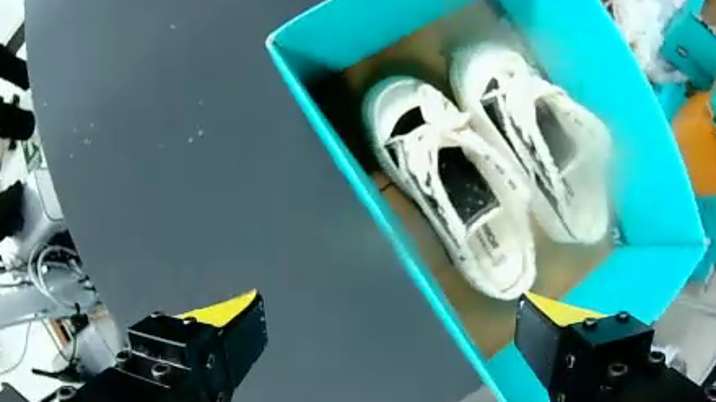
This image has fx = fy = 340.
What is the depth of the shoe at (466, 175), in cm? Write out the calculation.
Physical span ≈ 8.7 cm
Edges: (421, 210), (498, 152)
Span in the image = √((498 - 421)² + (210 - 152)²) = 96 px
Distance from the camera = focal length × physical span / span in the image = 340 × 8.7 / 96 = 30.8 cm
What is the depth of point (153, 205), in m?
0.342
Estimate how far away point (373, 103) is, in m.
0.325
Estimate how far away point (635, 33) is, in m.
1.055
